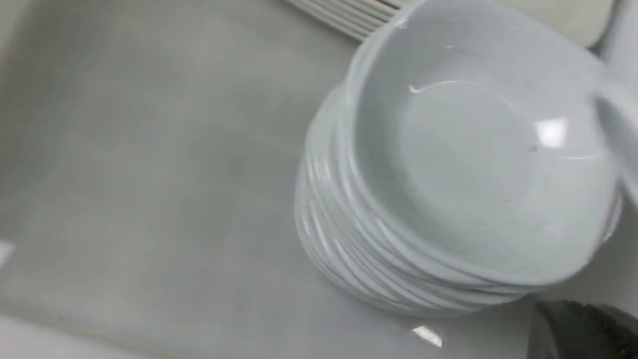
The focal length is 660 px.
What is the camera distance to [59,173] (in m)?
0.351

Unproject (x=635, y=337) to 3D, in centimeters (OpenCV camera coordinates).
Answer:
(4.3, 2.1, 8.9)

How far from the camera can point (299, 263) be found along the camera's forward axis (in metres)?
0.369

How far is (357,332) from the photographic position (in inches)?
14.40

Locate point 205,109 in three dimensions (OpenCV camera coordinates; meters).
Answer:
(-0.065, -0.041, 0.384)

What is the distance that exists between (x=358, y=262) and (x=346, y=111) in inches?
2.81

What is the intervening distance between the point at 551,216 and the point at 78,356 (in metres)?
0.201

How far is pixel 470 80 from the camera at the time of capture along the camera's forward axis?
1.020 ft

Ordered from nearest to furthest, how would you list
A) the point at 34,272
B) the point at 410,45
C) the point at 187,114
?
the point at 410,45
the point at 34,272
the point at 187,114

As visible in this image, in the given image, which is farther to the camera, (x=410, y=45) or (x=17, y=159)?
(x=17, y=159)

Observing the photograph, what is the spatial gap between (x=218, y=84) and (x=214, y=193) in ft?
0.220

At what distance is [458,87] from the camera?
1.016 feet

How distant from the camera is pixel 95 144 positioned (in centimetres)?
36.1

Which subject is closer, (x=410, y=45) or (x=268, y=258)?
(x=410, y=45)

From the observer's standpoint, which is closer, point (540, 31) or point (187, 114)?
point (540, 31)

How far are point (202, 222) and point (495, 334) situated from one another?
181 millimetres

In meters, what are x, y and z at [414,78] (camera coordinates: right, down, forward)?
(0.043, -0.046, 0.298)

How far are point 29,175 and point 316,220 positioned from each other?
0.152m

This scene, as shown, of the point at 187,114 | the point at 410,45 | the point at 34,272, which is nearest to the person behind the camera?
the point at 410,45

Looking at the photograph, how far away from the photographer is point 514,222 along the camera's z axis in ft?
0.954

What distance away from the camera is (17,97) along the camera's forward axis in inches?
14.09

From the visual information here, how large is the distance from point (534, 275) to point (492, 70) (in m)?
0.102

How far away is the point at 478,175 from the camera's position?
299mm
